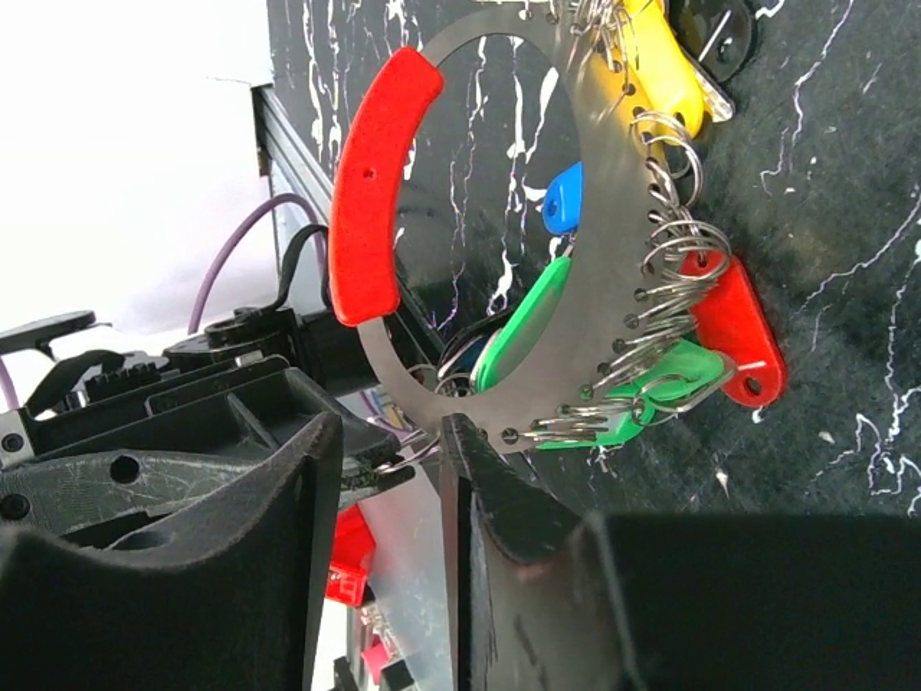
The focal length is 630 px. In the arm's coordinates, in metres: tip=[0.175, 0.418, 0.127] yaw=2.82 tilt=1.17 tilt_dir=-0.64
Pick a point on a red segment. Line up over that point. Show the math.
Red segment: at (734, 330)
Going straight down, the gripper lands at: (664, 344)
Gap right in the picture ≈ 0.009 m
Gap up in the picture ≈ 0.006 m
Picture right, in the arm's axes = (cos(yaw), sin(yaw)) = (cos(2.82), sin(2.82)) = (-0.949, 0.316)
Picture up, in the arm's axes = (-sin(yaw), cos(yaw)) = (-0.316, -0.949)
Move = gap right × picture right + gap up × picture up = 0.009 × (-0.949, 0.316) + 0.006 × (-0.316, -0.949) = (-0.010, -0.003) m
Goal = tip + move = (0.175, 0.418) + (-0.010, -0.003) = (0.165, 0.415) m
Distance to move = √((-0.010)² + (-0.003)²) = 0.010 m
Lined up before moving (within 0.02 m)? 0.010 < 0.02, so yes
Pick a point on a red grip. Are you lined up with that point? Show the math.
Red grip: at (407, 82)
Going straight down, the gripper lands at: (664, 344)
Gap right in the picture ≈ -0.065 m
Gap up in the picture ≈ 0.064 m
Picture right, in the arm's axes = (cos(yaw), sin(yaw)) = (cos(2.82), sin(2.82)) = (-0.949, 0.316)
Picture up, in the arm's axes = (-sin(yaw), cos(yaw)) = (-0.316, -0.949)
Move = gap right × picture right + gap up × picture up = -0.065 × (-0.949, 0.316) + 0.064 × (-0.316, -0.949) = (0.041, -0.081) m
Goal = tip + move = (0.175, 0.418) + (0.041, -0.081) = (0.216, 0.337) m
Distance to move = √(0.041² + (-0.081)²) = 0.091 m
Lined up (within 0.02 m)? 0.091 ≥ 0.02, so no
